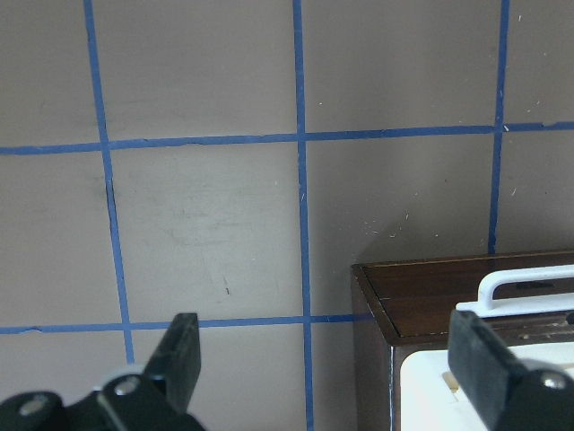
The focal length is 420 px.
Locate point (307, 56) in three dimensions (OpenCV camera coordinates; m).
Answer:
(0.016, -0.186, 0.492)

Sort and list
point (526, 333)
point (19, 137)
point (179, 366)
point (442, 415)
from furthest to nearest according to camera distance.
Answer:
point (19, 137), point (526, 333), point (442, 415), point (179, 366)

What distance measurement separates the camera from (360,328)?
49.0cm

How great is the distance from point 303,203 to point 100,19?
320 millimetres

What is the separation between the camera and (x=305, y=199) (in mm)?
523

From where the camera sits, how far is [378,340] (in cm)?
38.3

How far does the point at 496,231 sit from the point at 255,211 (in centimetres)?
30.7

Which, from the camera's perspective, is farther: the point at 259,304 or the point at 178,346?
the point at 259,304

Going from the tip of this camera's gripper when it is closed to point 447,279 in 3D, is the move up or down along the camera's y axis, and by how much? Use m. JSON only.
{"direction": "down", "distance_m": 0.034}

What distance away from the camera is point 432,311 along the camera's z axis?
39.5 centimetres

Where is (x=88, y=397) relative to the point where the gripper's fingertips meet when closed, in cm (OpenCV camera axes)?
(-6.1, 0.5, -5.8)

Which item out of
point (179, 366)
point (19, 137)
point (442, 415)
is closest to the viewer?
point (179, 366)

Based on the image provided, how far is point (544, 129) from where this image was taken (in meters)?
0.51

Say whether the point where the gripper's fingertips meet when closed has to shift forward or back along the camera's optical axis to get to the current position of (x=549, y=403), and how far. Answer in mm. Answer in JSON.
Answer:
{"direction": "back", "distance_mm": 71}

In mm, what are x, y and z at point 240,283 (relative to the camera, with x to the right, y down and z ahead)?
(-69, 89, 543)

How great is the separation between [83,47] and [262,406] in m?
0.51

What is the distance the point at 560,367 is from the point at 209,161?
0.40 m

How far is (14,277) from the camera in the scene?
1.769ft

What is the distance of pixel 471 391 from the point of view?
0.409 feet

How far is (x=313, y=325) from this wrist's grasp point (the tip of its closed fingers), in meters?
0.41

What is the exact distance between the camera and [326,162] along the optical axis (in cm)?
51.5

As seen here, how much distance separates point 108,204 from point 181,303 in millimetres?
156

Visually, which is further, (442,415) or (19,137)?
(19,137)

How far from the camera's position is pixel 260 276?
21.29 inches

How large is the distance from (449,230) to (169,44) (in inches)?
16.05

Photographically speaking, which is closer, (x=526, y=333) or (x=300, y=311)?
(x=526, y=333)

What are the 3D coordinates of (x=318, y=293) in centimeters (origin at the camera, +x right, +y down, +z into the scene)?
(3.2, 10.2, 54.5)
